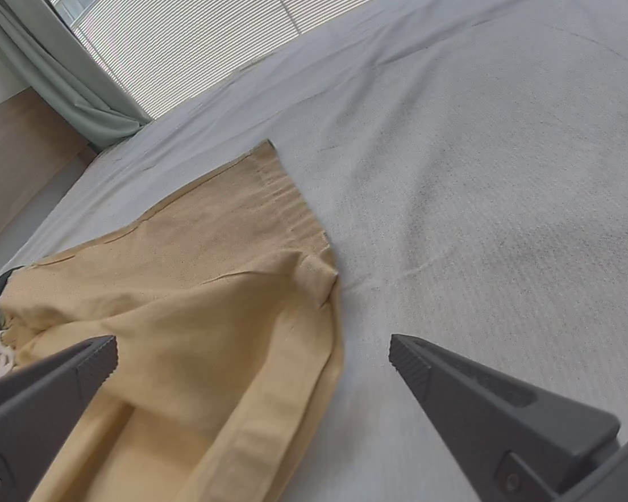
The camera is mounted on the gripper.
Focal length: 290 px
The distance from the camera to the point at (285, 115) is 37 cm.
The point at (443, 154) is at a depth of 19 cm.
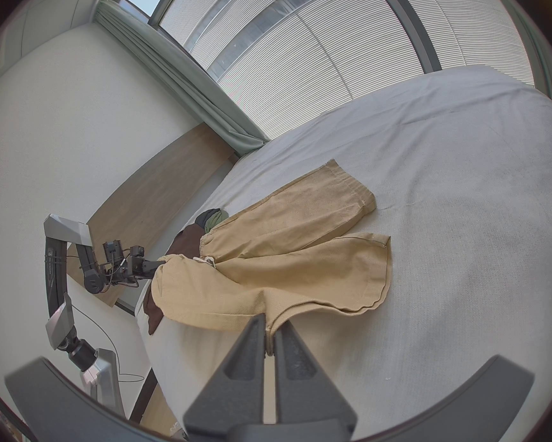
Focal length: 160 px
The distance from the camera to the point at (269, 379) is 15 cm.
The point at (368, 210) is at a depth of 23 cm.
